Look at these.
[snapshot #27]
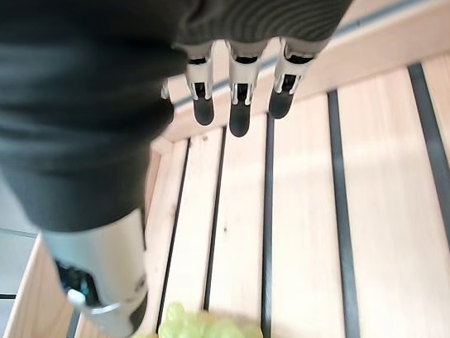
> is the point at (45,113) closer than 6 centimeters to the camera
yes
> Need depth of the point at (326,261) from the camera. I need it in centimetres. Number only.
22.8
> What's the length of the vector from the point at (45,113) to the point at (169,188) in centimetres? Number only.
34.3
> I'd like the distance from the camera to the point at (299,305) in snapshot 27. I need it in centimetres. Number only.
22.4
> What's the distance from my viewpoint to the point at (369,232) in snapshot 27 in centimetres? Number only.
21.9
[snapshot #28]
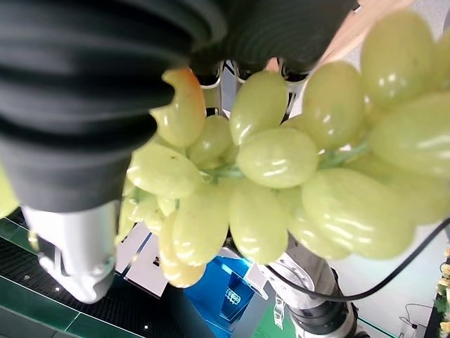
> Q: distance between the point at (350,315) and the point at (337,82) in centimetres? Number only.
32.2
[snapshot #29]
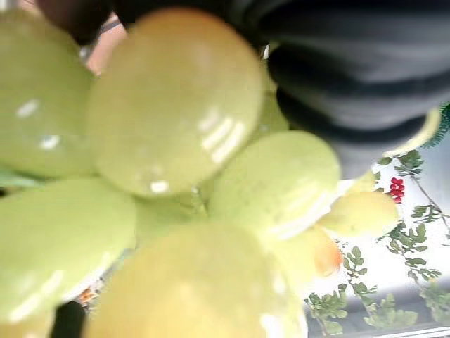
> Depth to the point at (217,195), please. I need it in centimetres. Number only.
6.2
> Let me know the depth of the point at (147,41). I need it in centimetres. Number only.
4.5
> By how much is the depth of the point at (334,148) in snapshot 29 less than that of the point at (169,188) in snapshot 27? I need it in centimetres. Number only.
32.5
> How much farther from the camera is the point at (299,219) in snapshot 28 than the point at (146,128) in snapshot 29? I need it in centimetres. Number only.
3.9
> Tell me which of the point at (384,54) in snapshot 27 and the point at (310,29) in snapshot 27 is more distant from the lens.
point at (384,54) in snapshot 27
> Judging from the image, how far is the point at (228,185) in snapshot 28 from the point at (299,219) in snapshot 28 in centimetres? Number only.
3.2
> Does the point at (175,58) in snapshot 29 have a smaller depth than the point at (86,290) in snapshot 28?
yes
